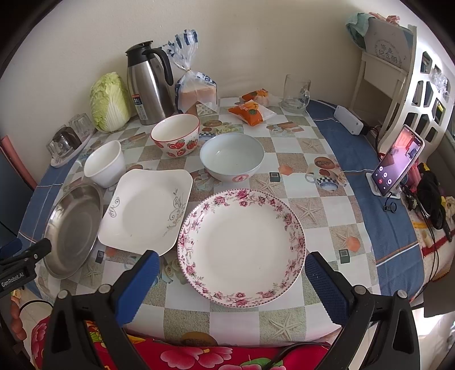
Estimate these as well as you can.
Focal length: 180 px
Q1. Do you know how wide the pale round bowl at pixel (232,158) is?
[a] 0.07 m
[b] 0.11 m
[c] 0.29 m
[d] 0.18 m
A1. b

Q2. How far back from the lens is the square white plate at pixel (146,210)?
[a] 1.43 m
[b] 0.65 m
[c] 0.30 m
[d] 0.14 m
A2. c

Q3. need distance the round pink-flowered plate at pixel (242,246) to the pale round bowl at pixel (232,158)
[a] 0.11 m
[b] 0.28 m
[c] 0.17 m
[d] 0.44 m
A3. c

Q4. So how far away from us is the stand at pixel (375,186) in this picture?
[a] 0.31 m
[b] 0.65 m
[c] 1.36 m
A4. a

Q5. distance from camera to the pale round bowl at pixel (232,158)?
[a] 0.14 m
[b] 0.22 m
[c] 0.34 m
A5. c

